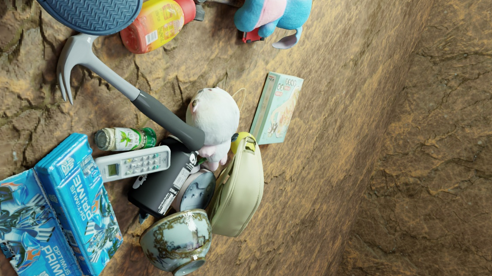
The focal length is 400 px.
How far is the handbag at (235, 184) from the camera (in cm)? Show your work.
Edges: (252, 135), (219, 235)
Physical size across the view ≈ 24.4 cm
Apparent size = √((252 − 219)² + (235 − 135)²) = 105 px
Depth = focal length × physical size / apparent size = 400 × 24.4 / 105 = 93.0 cm
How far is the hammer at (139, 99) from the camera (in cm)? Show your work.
Edges: (69, 37), (195, 151)
Physical size across the view ≈ 27.5 cm
Apparent size = √((195 − 69)² + (151 − 37)²) = 170 px
Depth = focal length × physical size / apparent size = 400 × 27.5 / 170 = 64.7 cm
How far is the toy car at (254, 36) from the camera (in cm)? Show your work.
Edges: (242, 41), (263, 38)
Physical size across the view ≈ 4.8 cm
Apparent size = √((263 − 242)² + (41 − 38)²) = 21 px
Depth = focal length × physical size / apparent size = 400 × 4.8 / 21 = 91.4 cm
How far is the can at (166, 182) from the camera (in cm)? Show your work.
Edges: (184, 145), (140, 211)
Physical size across the view ≈ 15.4 cm
Apparent size = √((184 − 140)² + (211 − 145)²) = 79 px
Depth = focal length × physical size / apparent size = 400 × 15.4 / 79 = 78.0 cm
